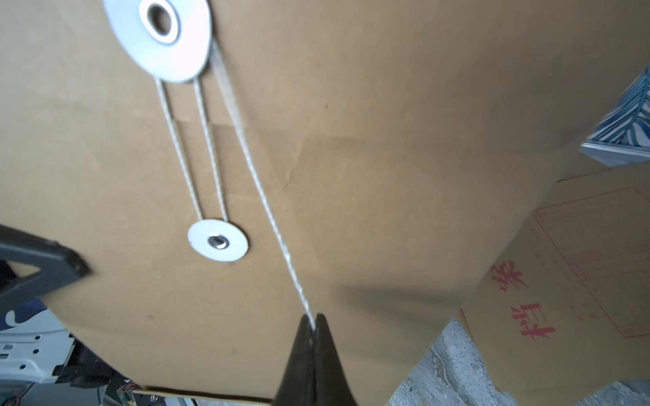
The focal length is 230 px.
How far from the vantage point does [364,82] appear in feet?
0.189

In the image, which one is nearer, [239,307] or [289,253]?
[289,253]

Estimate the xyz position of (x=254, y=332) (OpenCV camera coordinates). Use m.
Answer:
(-0.038, 0.077, 0.141)

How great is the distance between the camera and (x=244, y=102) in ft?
0.204

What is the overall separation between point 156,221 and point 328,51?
8.9 cm

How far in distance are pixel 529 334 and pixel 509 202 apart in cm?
36.0

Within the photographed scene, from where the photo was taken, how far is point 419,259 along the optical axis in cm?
9.1

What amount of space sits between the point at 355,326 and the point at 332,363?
0.067 metres

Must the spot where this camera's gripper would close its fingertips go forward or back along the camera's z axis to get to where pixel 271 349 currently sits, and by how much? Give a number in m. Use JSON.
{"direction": "forward", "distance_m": 0.057}

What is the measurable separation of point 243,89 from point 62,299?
176mm

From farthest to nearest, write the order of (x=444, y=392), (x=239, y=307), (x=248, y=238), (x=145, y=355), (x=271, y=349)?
(x=444, y=392)
(x=145, y=355)
(x=271, y=349)
(x=239, y=307)
(x=248, y=238)

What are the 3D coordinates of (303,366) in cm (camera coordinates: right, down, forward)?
(-0.3, 4.6, 6.7)

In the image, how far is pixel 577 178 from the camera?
383 mm

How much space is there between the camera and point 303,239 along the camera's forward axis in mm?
91

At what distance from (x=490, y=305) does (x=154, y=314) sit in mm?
411

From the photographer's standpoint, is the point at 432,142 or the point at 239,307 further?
the point at 239,307

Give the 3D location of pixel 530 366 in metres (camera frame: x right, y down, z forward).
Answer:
(0.273, 0.199, 0.287)

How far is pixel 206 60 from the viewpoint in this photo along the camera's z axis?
5.7 centimetres

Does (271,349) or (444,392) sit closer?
(271,349)

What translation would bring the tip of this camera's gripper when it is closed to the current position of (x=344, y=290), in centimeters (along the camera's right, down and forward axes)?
(1.3, -1.0, 1.3)

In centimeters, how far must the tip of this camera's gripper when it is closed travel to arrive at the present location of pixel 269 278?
2.9

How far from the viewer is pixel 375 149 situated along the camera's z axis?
0.067 m

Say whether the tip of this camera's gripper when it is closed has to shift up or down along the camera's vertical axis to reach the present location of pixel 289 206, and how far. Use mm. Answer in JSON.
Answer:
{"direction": "up", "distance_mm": 48}

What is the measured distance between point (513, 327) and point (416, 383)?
5.93 inches

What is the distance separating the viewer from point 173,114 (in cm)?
6.6

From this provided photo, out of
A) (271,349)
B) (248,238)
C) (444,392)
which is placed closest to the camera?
(248,238)

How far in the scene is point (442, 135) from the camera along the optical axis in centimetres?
6.4
